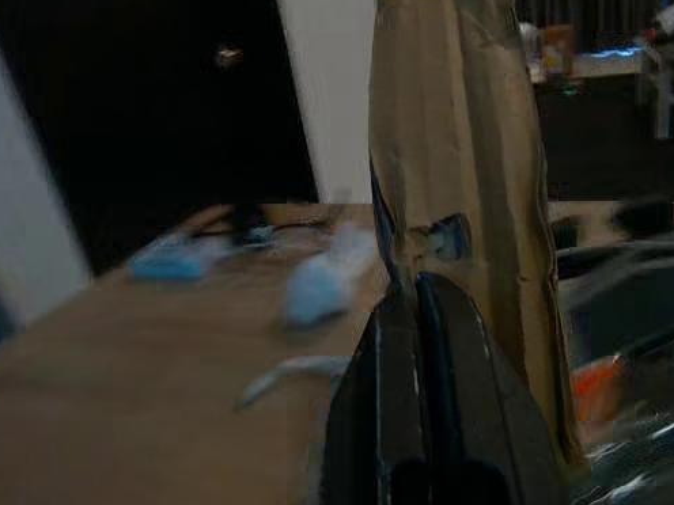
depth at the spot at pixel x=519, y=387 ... 76 mm
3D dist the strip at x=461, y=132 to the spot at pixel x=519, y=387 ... 71 mm
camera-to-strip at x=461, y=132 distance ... 129 mm
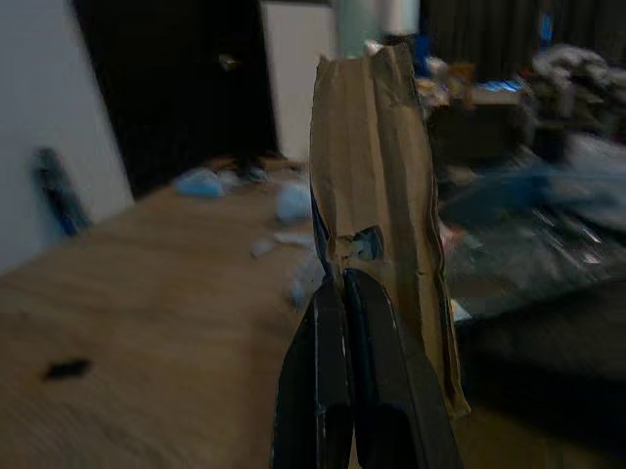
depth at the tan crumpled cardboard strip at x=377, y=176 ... 135 mm
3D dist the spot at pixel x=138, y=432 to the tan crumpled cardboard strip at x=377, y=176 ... 217 mm
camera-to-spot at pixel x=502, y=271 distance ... 233 mm
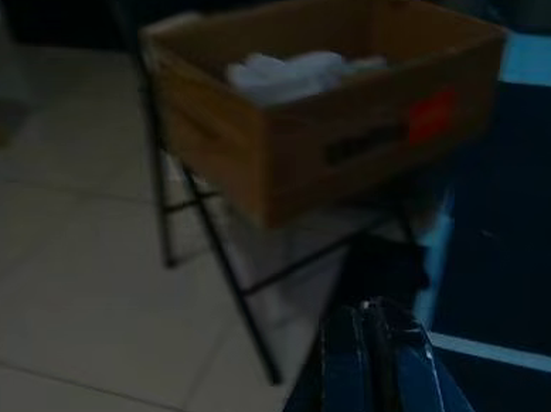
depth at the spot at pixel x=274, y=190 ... 711 mm
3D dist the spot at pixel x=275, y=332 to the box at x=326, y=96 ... 564 mm
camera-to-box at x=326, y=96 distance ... 685 mm
